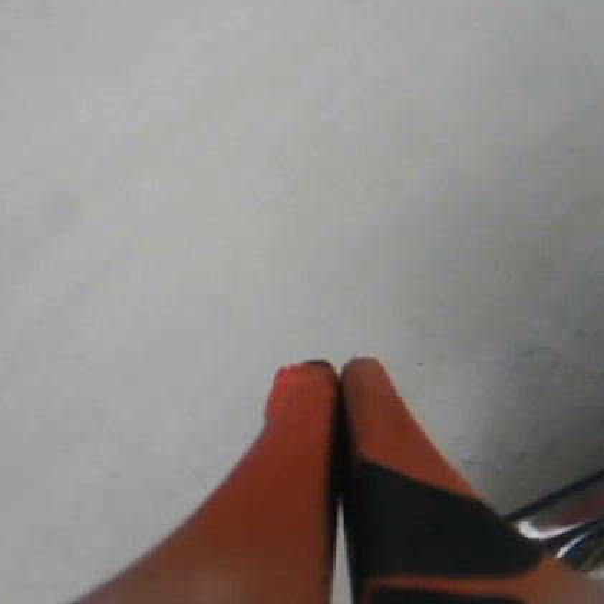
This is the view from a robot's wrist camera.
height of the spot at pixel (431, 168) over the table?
about 0.000 metres
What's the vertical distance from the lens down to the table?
about 0.223 metres
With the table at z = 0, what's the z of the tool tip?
about 0.102 metres
